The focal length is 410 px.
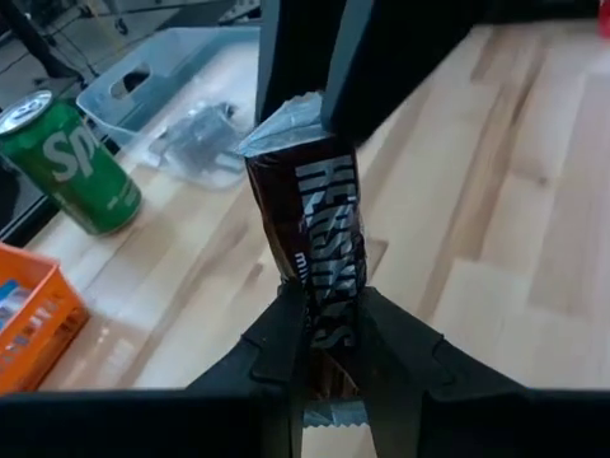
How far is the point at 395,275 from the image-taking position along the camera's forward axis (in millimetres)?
262

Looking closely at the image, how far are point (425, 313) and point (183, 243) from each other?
0.20m

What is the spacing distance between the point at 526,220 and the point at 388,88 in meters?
0.21

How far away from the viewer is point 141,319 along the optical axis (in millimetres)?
302

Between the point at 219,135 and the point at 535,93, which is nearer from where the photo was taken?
the point at 535,93

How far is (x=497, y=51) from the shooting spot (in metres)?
0.38

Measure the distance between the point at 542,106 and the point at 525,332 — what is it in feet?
0.63

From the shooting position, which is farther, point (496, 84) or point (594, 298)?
point (496, 84)

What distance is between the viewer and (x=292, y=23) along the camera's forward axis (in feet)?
0.37

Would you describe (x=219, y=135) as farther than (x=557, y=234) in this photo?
Yes

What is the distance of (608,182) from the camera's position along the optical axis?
0.849 ft

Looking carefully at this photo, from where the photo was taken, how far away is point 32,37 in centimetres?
290.6

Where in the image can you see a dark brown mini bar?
[325,248]

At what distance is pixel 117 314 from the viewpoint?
31.4 cm

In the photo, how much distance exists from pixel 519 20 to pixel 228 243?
0.35 metres

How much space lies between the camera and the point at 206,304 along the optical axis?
293mm

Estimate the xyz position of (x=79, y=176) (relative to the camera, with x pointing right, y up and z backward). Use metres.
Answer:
(-0.184, 0.043, -0.329)

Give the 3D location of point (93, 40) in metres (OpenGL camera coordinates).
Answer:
(-1.920, 1.711, -3.661)
